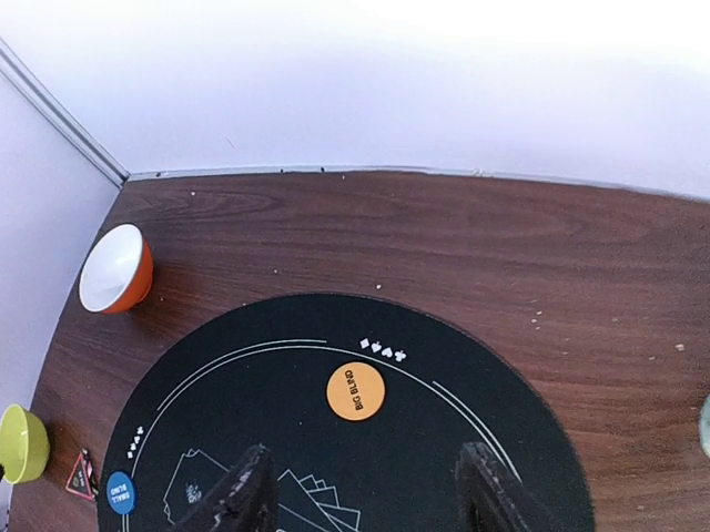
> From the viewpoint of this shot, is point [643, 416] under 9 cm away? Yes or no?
No.
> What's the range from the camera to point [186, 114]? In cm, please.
41.7 cm.
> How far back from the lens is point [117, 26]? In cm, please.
29.3 cm.
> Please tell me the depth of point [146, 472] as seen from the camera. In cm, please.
30.5 cm.
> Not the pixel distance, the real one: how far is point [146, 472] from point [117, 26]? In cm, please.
47.7 cm.
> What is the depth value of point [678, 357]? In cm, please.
23.0 cm.
